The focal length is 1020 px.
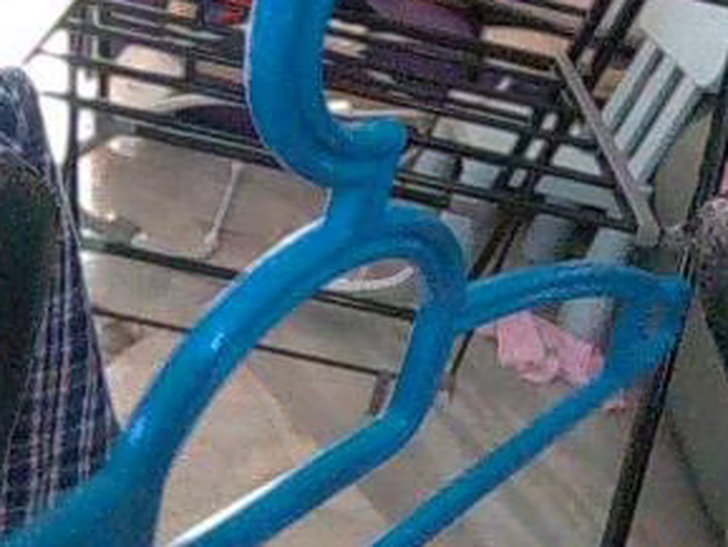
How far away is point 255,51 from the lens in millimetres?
131

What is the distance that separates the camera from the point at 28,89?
0.394m

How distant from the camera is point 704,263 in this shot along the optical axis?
0.359 feet

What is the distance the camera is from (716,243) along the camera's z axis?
0.335 ft

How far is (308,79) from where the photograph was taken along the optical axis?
5.32 inches
